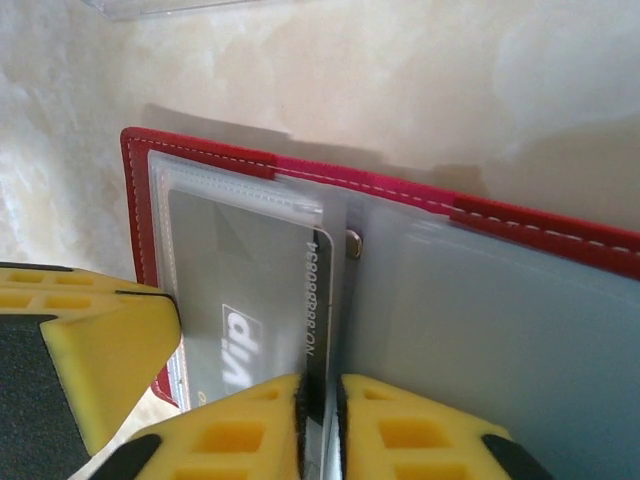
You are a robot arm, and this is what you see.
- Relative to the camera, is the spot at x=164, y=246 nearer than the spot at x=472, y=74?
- No.
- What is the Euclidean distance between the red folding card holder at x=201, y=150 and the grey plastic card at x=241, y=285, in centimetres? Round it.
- 4 cm.
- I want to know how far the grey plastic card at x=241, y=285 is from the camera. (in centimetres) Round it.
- 10 cm.
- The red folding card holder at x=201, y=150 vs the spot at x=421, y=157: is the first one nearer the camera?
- No.
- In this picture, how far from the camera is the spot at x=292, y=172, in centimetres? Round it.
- 9 cm.
